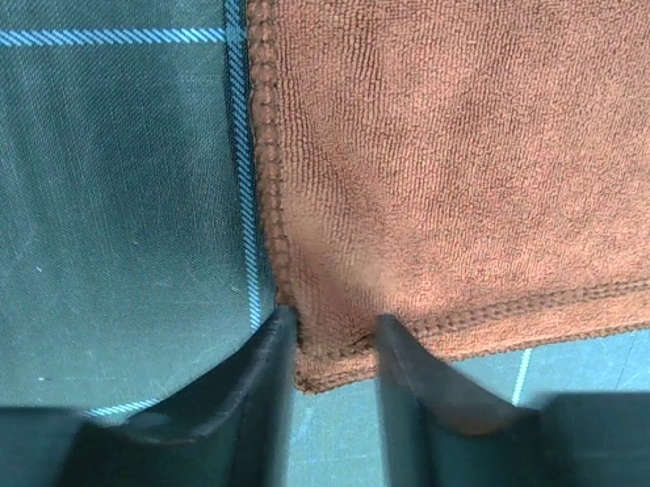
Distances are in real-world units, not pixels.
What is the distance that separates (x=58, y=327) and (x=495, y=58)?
14.0 cm

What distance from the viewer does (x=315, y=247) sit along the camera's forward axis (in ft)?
0.481

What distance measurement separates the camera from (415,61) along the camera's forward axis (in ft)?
0.434

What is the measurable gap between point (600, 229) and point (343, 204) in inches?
3.63

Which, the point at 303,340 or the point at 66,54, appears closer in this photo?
the point at 66,54

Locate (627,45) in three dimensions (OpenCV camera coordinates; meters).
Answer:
(0.084, -0.055, 0.141)

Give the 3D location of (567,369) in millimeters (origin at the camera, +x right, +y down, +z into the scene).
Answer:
(102, 53, 209)

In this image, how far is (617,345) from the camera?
0.211 meters

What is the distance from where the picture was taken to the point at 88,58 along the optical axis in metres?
0.118

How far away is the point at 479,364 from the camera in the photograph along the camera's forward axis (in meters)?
0.194

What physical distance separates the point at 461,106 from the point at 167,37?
7.6 cm

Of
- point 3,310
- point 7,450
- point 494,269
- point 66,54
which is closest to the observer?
point 7,450

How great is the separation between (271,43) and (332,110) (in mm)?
22

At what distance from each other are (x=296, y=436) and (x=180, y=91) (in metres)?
0.126

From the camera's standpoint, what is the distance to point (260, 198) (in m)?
0.136

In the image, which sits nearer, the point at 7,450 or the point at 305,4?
the point at 7,450

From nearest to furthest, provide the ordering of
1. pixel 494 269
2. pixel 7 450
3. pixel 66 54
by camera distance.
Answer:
pixel 7 450, pixel 66 54, pixel 494 269

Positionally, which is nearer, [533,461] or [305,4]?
[533,461]

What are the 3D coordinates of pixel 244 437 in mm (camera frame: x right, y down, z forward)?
(-12, 30, 78)

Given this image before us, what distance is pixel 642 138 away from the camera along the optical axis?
0.514 ft

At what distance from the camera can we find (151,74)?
4.82 inches

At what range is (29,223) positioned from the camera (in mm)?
131

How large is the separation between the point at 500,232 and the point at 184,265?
3.79 inches
